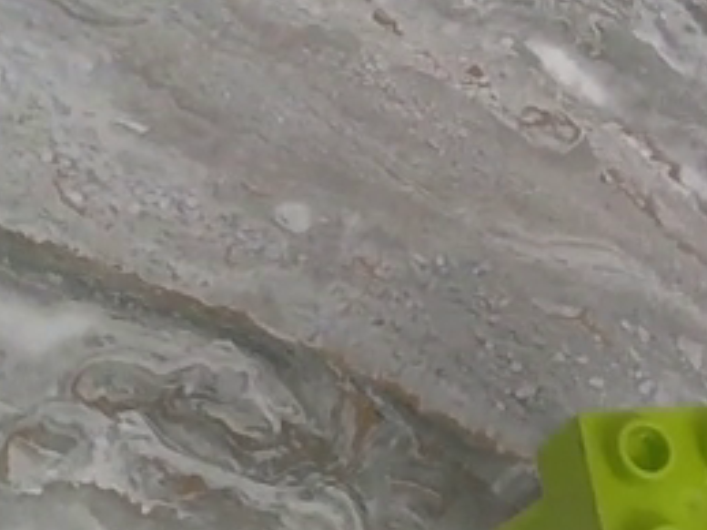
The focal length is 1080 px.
Between point (533,34) and point (124,42), what's the distance in cm? Reply in plain English.
=> The distance of point (533,34) from point (124,42) is about 13.7 cm.
Measure point (689,249) to point (301,471), straight line. [cm] Reply in plain English.
=> The distance separating point (689,249) and point (301,471) is roughly 14.7 cm.
what is distance of point (162,94) to the camera
[cm] Reply in plain English.
=> From where the picture was taken, point (162,94) is about 32.0 cm away.
Which has the lower depth value, point (301,471) or point (533,34)? Reply in plain English.
=> In this photo, of point (301,471) and point (533,34), the one closer to the camera is point (301,471).
I'd like the distance from the camera to point (342,252). [cm] Reply in plain English.
=> The z-distance from the camera to point (342,252) is 31.0 cm.
Is point (689,249) farther from the camera than point (449,482)? Write 1 for yes and 0 for no.
=> 1
